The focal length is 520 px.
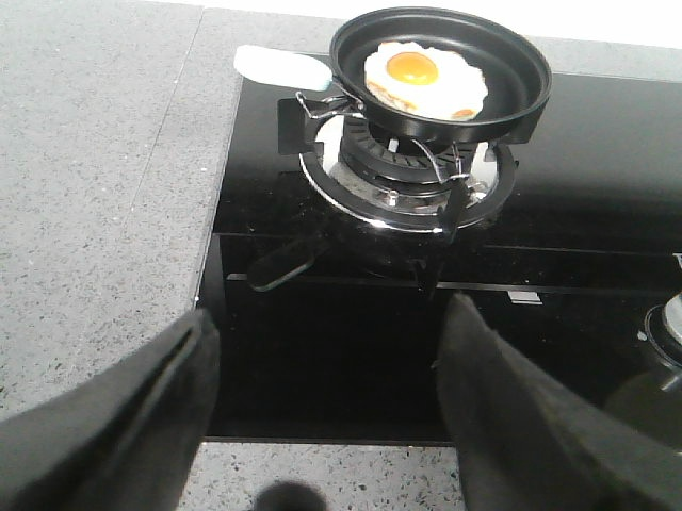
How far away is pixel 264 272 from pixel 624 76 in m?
0.484

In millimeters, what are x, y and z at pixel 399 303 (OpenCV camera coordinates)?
(37, 46, 336)

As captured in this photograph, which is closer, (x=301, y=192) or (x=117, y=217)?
(x=117, y=217)

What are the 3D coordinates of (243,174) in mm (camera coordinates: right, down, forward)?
(-77, -46, 410)

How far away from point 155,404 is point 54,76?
19.47 inches

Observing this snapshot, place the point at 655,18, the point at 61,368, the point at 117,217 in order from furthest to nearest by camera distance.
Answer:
the point at 655,18 > the point at 117,217 > the point at 61,368

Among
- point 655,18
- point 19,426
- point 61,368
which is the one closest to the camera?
point 19,426

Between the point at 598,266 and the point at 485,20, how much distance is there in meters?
0.217

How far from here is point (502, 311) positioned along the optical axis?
33.9 centimetres

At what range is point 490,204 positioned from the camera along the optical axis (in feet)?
1.305

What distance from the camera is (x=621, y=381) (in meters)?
0.312

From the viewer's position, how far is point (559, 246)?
38.5cm

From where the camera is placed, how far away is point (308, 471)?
0.868 feet

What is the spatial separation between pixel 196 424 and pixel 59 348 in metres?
0.240

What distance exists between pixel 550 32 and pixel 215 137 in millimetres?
453

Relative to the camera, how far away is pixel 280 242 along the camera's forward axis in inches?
14.34

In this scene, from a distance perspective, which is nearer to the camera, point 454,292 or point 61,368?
point 61,368

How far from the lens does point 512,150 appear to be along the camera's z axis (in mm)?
464

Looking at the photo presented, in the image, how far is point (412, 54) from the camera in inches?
16.04

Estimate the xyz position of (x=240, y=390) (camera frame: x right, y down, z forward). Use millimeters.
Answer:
(-56, 87, 288)

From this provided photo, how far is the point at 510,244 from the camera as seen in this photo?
0.382 metres

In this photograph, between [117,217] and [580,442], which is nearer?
[580,442]

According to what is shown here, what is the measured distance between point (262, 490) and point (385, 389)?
0.083 m
